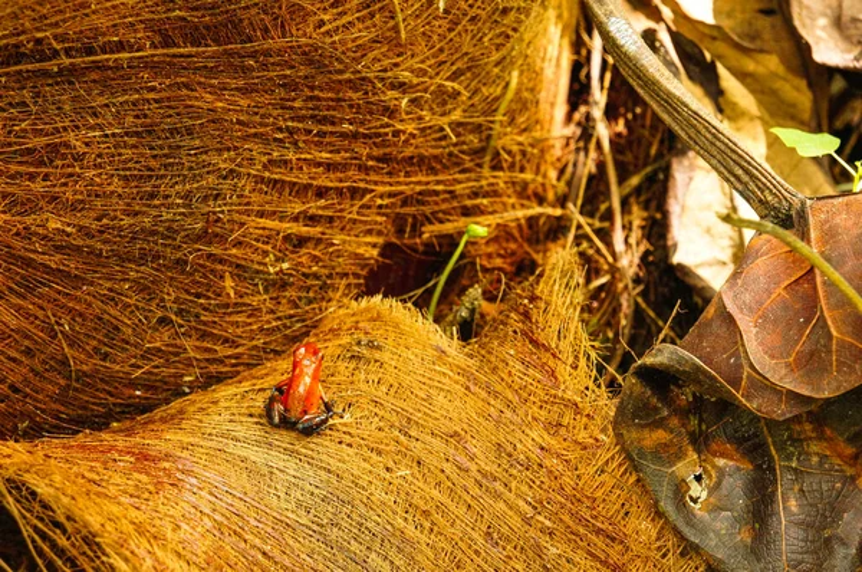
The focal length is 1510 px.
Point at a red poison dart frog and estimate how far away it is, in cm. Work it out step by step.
Pixel: (300, 394)
Edge pixels: (295, 429), (311, 342)
Size in the image = √((311 - 295)² + (429 - 342)²) = 88 px
True size ≈ 1.8 cm
Distance = focal length × true size / size in the image = 1510 × 1.8 / 88 = 30.9 cm
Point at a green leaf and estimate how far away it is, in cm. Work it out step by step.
Pixel: (808, 141)
Edge pixels: (769, 130), (836, 148)
Size in the image = √((836 - 769)² + (148 - 130)²) = 69 px
True size ≈ 1.6 cm
Distance = focal length × true size / size in the image = 1510 × 1.6 / 69 = 35.0 cm
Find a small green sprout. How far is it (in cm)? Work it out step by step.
Pixel: (451, 263)
Edge pixels: (428, 316), (477, 224)
Size in the image = √((477 - 428)² + (316 - 224)²) = 104 px
True size ≈ 2.5 cm
Distance = focal length × true size / size in the image = 1510 × 2.5 / 104 = 36.3 cm
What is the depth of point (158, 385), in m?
0.340
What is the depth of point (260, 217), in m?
0.340
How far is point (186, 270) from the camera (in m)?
0.334
